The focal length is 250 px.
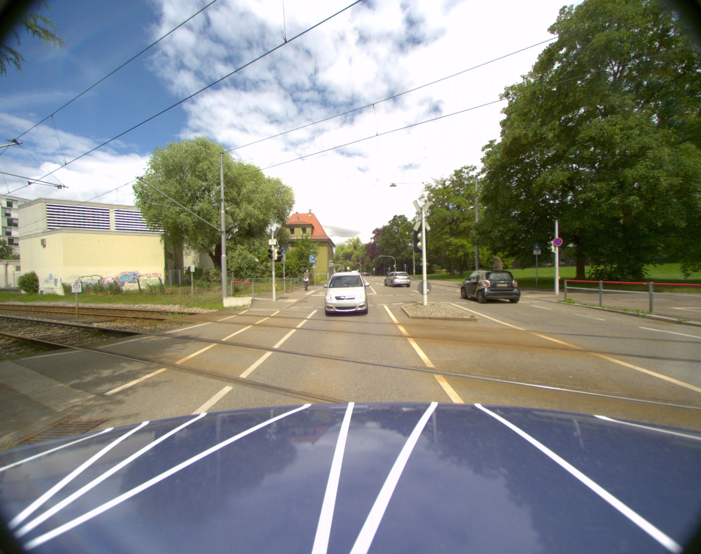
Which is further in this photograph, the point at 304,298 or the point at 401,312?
the point at 304,298

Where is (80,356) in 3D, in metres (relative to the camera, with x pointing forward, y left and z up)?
(5.71, 6.29, -1.77)

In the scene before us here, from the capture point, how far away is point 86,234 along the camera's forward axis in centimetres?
2729

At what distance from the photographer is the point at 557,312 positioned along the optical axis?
793 centimetres

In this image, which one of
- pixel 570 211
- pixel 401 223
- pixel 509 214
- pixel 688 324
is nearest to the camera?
pixel 688 324

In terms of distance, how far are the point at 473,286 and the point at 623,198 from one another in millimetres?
7754

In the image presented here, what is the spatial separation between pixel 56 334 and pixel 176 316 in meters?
3.68

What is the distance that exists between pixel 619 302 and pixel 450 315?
23.2 feet

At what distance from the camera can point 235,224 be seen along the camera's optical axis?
29.7 metres

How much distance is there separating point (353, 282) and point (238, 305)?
7646mm

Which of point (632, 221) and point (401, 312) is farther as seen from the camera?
point (632, 221)

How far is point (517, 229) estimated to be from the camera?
659 inches

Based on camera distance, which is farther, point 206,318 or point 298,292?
point 298,292

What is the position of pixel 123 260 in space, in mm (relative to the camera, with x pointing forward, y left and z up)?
(28717, 26661, 2220)

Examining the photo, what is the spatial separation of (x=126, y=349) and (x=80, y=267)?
3232 cm

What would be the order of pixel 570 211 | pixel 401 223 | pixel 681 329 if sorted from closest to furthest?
pixel 681 329, pixel 570 211, pixel 401 223

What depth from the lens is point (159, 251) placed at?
99.0 ft

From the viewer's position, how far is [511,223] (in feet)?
53.8

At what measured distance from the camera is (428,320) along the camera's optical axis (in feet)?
24.3

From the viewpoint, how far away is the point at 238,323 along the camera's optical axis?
9132mm

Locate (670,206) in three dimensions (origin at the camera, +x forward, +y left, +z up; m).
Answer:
(10.55, -13.64, 3.12)

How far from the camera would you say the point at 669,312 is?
7286 mm

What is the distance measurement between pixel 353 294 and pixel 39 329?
1304 cm
